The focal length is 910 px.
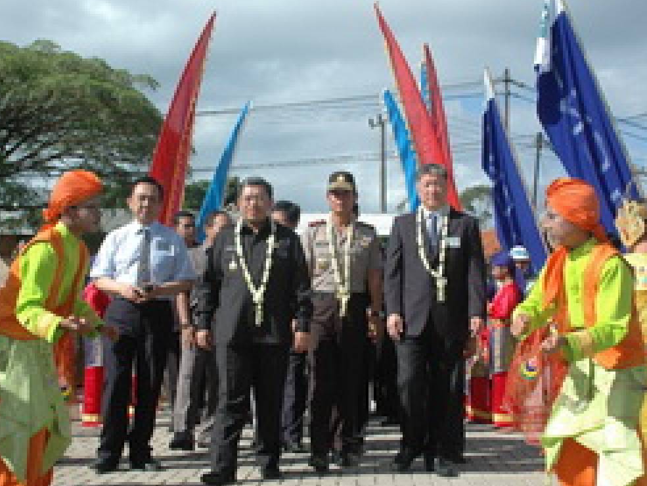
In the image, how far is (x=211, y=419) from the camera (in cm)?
792

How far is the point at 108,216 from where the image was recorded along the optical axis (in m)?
32.7

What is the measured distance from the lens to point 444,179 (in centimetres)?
690

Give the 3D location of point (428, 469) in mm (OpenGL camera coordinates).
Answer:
(791, -1707, -6900)

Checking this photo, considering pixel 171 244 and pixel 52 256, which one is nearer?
pixel 52 256

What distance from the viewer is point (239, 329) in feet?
20.7

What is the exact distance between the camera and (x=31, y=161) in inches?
1172

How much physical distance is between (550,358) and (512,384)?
0.27m

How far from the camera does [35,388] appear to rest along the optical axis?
16.4 feet

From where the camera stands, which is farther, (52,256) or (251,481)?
(251,481)

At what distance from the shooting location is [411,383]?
6.76m

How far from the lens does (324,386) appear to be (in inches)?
278

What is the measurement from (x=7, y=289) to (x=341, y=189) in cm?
302

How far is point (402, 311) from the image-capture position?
6.94 m

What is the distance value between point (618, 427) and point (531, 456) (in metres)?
3.39

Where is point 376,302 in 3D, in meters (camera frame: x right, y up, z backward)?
(0.43, -0.48, -7.40)

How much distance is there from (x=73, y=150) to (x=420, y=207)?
81.1 ft

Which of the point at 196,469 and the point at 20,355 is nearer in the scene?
the point at 20,355

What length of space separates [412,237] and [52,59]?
79.5 ft

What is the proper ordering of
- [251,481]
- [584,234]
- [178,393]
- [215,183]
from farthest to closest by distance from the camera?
[215,183] > [178,393] > [251,481] > [584,234]

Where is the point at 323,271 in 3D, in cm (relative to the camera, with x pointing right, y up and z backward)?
(0, -23, -731)

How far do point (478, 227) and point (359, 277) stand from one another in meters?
1.02

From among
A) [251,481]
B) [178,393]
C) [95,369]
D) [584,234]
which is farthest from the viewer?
[95,369]
